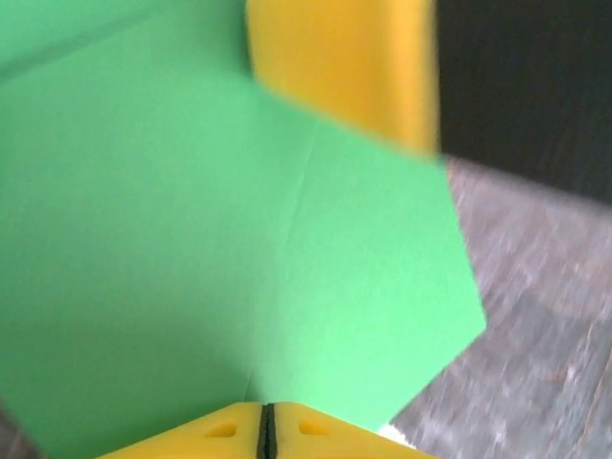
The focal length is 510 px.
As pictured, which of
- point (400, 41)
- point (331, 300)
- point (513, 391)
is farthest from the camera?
point (513, 391)

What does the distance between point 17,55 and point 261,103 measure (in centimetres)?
3.8

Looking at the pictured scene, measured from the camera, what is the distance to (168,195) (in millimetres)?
77

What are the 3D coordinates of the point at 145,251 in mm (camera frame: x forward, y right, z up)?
(76, -25, -3)

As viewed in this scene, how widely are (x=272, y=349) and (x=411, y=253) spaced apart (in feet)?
0.127

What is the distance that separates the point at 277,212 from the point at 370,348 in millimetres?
38

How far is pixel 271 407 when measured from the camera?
0.282 ft

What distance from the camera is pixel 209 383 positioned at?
8.6 centimetres

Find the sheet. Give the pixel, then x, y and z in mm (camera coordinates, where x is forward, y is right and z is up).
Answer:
[176, 253], at (79, -21, -4)

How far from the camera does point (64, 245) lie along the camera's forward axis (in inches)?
2.72

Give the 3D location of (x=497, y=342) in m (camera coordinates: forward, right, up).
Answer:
(0.136, 0.050, -0.030)

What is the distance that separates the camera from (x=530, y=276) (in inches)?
5.59

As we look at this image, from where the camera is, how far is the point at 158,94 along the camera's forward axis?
0.246 ft

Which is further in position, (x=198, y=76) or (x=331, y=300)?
(x=331, y=300)

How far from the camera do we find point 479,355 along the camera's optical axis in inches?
5.21

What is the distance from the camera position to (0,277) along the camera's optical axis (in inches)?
2.55

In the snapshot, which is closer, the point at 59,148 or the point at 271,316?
the point at 59,148
